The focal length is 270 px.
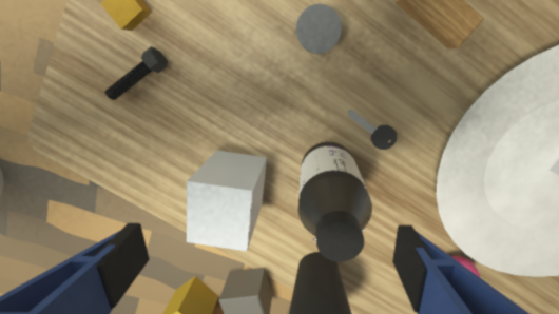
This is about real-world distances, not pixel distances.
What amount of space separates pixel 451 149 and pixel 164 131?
0.937ft

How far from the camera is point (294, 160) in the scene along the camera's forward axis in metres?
0.288

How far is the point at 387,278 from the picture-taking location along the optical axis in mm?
329

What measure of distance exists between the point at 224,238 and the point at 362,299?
0.217 metres

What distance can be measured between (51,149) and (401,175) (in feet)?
1.240

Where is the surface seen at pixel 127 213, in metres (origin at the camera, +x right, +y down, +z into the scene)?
(-0.179, 0.066, 0.335)

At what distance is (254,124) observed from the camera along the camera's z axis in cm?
27.9

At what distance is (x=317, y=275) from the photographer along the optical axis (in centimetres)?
28.4

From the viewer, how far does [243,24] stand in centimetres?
24.8

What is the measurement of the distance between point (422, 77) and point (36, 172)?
1.394 ft

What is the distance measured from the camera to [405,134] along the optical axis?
266 millimetres

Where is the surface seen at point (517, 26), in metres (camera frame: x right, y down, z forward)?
(0.204, -0.112, 0.224)

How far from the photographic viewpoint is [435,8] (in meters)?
0.209

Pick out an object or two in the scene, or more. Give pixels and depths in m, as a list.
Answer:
- key [377, 132]: 0.265 m
- bolt [138, 73]: 0.258 m
- cup [320, 305]: 0.245 m
- bottle [333, 201]: 0.184 m
- cylinder [319, 28]: 0.199 m
- block [225, 200]: 0.223 m

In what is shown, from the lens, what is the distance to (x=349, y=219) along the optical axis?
169 millimetres
